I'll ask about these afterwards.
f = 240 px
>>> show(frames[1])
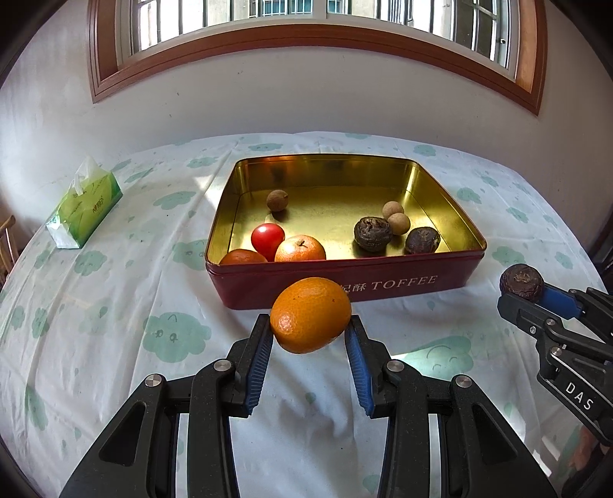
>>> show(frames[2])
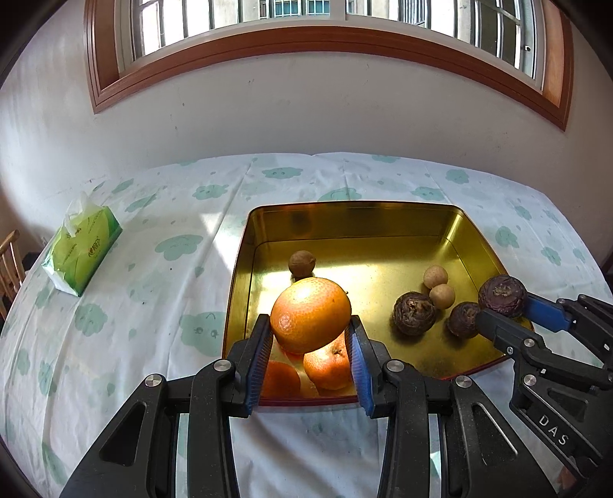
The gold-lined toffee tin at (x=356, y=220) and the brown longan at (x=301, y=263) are 3.2 inches apart.
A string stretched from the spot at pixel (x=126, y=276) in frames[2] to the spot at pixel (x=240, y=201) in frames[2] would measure 7.6 inches.
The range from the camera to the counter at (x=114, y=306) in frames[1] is 6.8 inches.
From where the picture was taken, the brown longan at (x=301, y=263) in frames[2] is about 8.5 inches away.
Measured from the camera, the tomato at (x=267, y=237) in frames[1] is 8.0 inches away.
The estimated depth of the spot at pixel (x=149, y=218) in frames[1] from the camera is 10.6 inches.
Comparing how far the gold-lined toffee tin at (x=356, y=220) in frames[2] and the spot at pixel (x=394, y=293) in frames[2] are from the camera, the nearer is the spot at pixel (x=394, y=293) in frames[2].
